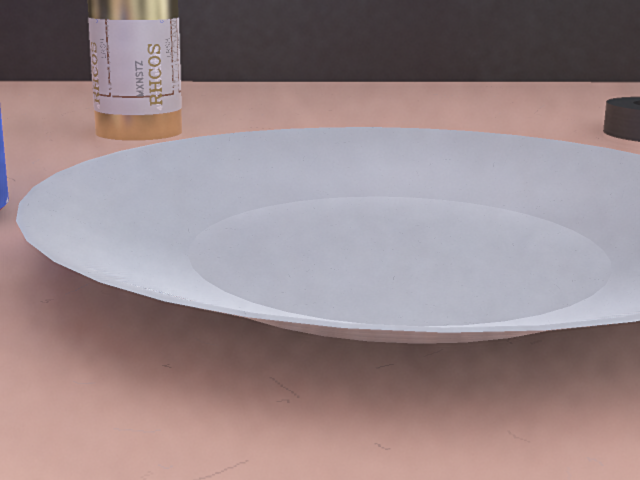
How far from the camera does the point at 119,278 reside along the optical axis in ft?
0.808

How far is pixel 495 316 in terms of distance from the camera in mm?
270

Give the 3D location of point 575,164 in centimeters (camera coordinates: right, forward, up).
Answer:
(11.1, 40.2, 3.3)

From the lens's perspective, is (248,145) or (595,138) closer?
(248,145)

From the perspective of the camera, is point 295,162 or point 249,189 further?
point 295,162

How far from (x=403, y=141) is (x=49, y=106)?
1.059 ft

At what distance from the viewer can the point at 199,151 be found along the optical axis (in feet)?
1.342

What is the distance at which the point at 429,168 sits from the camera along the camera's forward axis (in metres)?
0.422

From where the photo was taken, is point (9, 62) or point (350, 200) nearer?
point (350, 200)

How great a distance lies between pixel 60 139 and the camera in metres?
0.542

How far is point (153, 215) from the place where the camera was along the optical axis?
350 mm

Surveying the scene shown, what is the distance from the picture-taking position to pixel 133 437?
0.683ft

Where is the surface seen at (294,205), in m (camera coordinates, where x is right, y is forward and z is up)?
(-0.011, 0.388, 0.014)

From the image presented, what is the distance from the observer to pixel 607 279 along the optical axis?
30.3cm

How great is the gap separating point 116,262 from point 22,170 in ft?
0.675

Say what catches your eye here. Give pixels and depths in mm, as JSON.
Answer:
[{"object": "plate", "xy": [358, 230], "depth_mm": 354}]

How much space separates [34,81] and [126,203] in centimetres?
48.4

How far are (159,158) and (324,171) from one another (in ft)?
0.246
